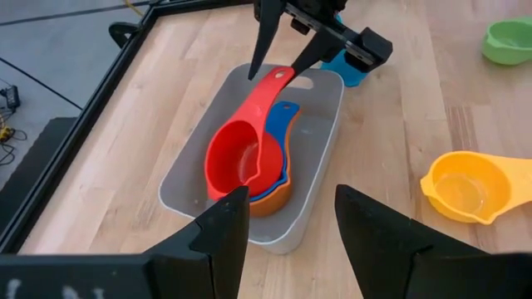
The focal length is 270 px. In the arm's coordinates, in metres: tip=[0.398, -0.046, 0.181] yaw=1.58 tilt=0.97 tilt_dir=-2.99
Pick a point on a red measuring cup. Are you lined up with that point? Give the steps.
Red measuring cup: pixel (241, 158)
Spot straight below the gripper: (318, 278)
Gap right in the image ~ -0.067 m
Gap up in the image ~ 0.113 m
Image right, in the arm's axes = (cos(yaw), sin(yaw)) = (cos(1.58), sin(1.58)) = (-0.009, 1.000)
Image up, in the arm's axes = (-sin(yaw), cos(yaw)) = (-1.000, -0.009)
Move = gap right * image right + gap up * image up = -0.067 * (-0.009, 1.000) + 0.113 * (-1.000, -0.009) = (-0.112, -0.068) m
Goal = tip + move = (0.398, -0.046) + (-0.112, -0.068) = (0.286, -0.114) m
Distance to move = sqrt((-0.112)**2 + (-0.068)**2) = 0.131 m
Lined up (within 0.02 m)? 0.131 >= 0.02, so no
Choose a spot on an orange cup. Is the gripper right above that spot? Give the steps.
Orange cup: pixel (270, 199)
Spot straight below the gripper: (318, 278)
Gap right in the image ~ -0.036 m
Gap up in the image ~ 0.063 m
Image right, in the arm's axes = (cos(yaw), sin(yaw)) = (cos(1.58), sin(1.58)) = (-0.009, 1.000)
Image up, in the arm's axes = (-sin(yaw), cos(yaw)) = (-1.000, -0.009)
Move = gap right * image right + gap up * image up = -0.036 * (-0.009, 1.000) + 0.063 * (-1.000, -0.009) = (-0.063, -0.037) m
Goal = tip + move = (0.398, -0.046) + (-0.063, -0.037) = (0.335, -0.083) m
Distance to move = sqrt((-0.063)**2 + (-0.037)**2) = 0.073 m
Lined up (within 0.02 m)? 0.073 >= 0.02, so no
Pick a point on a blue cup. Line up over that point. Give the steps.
Blue cup: pixel (283, 116)
Spot straight below the gripper: (318, 278)
Gap right in the image ~ -0.019 m
Gap up in the image ~ 0.156 m
Image right, in the arm's axes = (cos(yaw), sin(yaw)) = (cos(1.58), sin(1.58)) = (-0.009, 1.000)
Image up, in the arm's axes = (-sin(yaw), cos(yaw)) = (-1.000, -0.009)
Move = gap right * image right + gap up * image up = -0.019 * (-0.009, 1.000) + 0.156 * (-1.000, -0.009) = (-0.156, -0.020) m
Goal = tip + move = (0.398, -0.046) + (-0.156, -0.020) = (0.242, -0.066) m
Distance to move = sqrt((-0.156)**2 + (-0.020)**2) = 0.157 m
Lined up before the move (within 0.02 m)? 0.157 >= 0.02, so no
